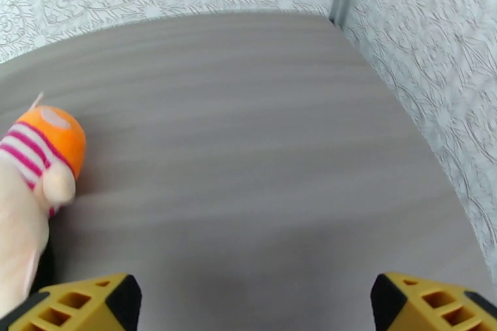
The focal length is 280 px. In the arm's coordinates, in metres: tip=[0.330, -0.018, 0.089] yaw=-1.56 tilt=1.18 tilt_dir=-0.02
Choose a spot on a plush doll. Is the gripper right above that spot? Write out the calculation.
Plush doll: pixel (42, 148)
Where the gripper would land: (254, 318)
Error right in the image ≈ -0.145 m
Error up in the image ≈ 0.075 m
Image right, in the arm's axes = (cos(yaw), sin(yaw)) = (cos(-1.56), sin(-1.56)) = (0.011, -1.000)
Image up, in the arm's axes = (-sin(yaw), cos(yaw)) = (1.000, 0.011)
Move = error right · image right + error up · image up = -0.145 · (0.011, -1.000) + 0.075 · (1.000, 0.011) = (0.073, 0.146) m
Target = tip + move = (0.330, -0.018) + (0.073, 0.146) = (0.403, 0.128) m
Distance to move = √(0.073² + 0.146²) = 0.163 m
Lined up (within 0.02 m)? 0.163 ≥ 0.02, so no
